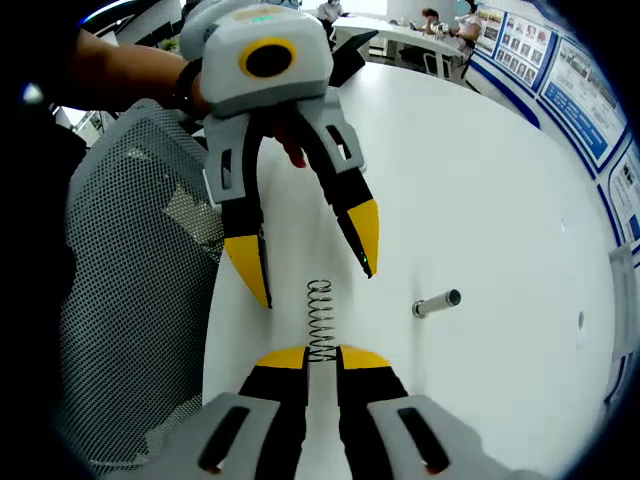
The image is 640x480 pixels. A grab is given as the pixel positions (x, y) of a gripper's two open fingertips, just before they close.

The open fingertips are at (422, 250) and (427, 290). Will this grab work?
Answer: No

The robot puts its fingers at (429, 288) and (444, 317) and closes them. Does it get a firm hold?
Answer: Yes

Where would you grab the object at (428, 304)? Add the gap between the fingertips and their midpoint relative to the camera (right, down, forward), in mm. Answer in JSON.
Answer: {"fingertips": [[432, 284], [435, 326]], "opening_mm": 33, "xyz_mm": [86, 45, 144]}

